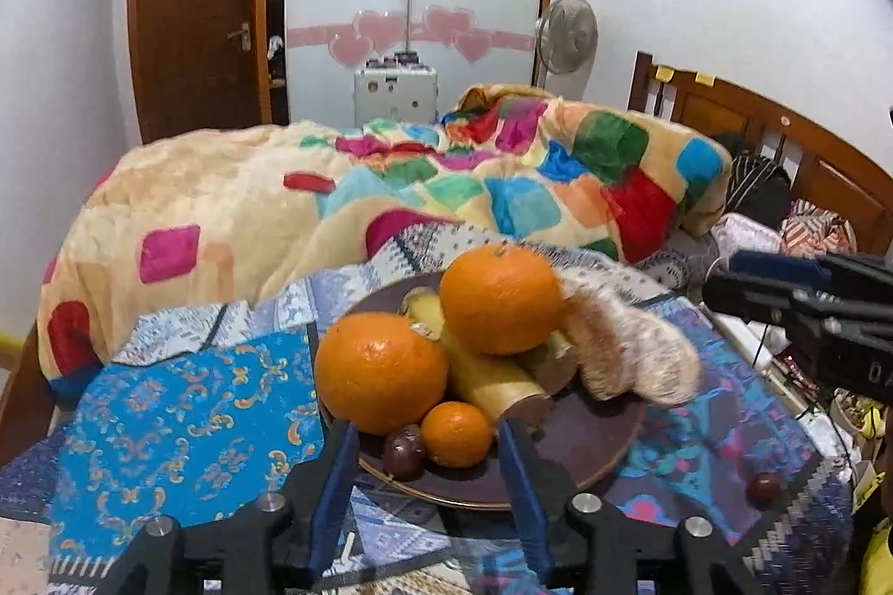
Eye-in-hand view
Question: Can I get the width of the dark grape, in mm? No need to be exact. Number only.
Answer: 19

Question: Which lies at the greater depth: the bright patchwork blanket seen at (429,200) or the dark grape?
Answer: bright patchwork blanket

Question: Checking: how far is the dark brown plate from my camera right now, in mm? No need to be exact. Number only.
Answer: 182

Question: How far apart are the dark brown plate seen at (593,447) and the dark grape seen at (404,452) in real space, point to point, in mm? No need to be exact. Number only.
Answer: 97

